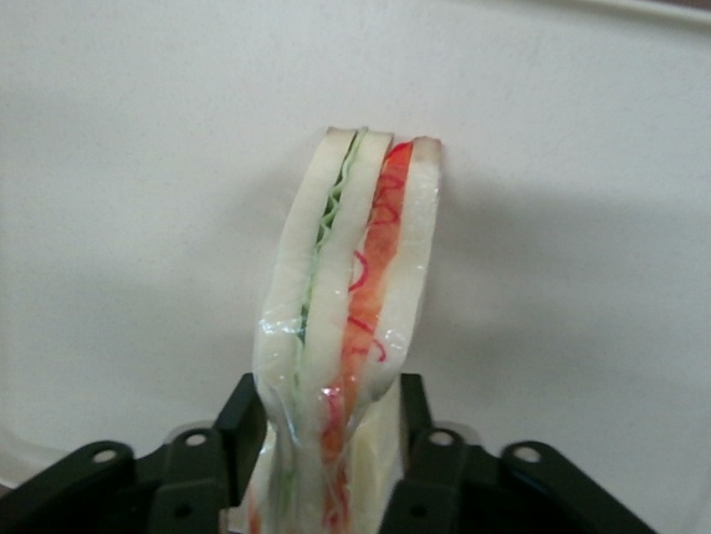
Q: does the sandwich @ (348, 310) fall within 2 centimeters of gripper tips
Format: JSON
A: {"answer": false}
